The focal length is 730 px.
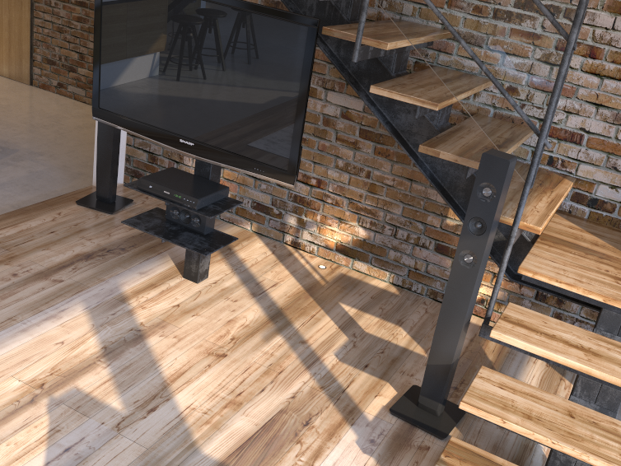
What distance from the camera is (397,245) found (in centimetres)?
422

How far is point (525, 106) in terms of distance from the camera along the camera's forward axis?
272cm

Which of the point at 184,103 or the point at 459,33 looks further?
the point at 184,103

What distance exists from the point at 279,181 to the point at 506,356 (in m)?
1.51

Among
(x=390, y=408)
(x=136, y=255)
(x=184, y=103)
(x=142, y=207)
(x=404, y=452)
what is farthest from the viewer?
(x=142, y=207)

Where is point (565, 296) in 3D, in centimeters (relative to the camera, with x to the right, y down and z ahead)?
(116, 29, 331)

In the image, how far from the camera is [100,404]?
291cm

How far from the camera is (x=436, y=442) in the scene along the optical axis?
9.95ft

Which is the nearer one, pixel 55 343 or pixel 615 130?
pixel 55 343

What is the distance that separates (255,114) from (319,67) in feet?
3.18

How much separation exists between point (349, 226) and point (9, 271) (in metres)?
1.88

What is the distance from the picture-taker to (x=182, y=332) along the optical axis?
3.48m

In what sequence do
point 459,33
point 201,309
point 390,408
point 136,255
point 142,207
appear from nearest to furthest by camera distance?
1. point 459,33
2. point 390,408
3. point 201,309
4. point 136,255
5. point 142,207

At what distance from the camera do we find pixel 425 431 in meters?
3.08

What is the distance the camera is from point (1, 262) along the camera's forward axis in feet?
12.5

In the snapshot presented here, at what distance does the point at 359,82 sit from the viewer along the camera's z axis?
3537 mm

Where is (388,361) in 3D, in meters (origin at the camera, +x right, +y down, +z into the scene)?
(0.38, 0.62, 3.54)

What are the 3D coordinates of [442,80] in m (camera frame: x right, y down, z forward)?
(0.51, -0.59, 2.83)

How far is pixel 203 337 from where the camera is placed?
136 inches

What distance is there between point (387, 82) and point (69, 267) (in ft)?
6.37

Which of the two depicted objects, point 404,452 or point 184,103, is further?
point 184,103

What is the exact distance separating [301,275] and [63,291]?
1.32 m

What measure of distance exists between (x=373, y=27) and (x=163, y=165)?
2.04 meters
